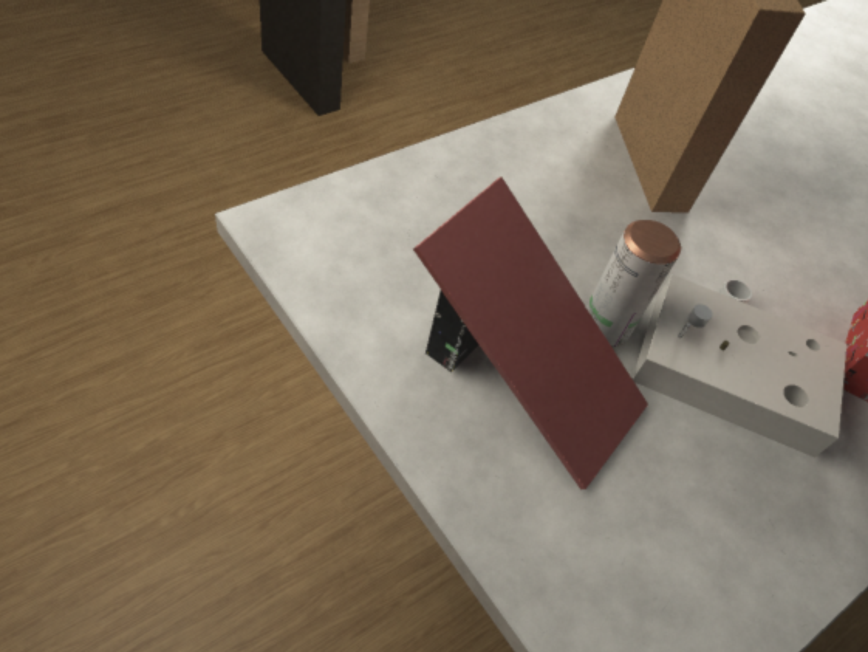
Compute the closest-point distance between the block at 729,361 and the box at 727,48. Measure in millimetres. 134 mm.
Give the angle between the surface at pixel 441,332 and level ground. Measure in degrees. 90 degrees.
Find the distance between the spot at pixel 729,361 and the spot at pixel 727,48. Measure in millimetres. 305 mm.
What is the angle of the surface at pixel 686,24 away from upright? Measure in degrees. 0 degrees.
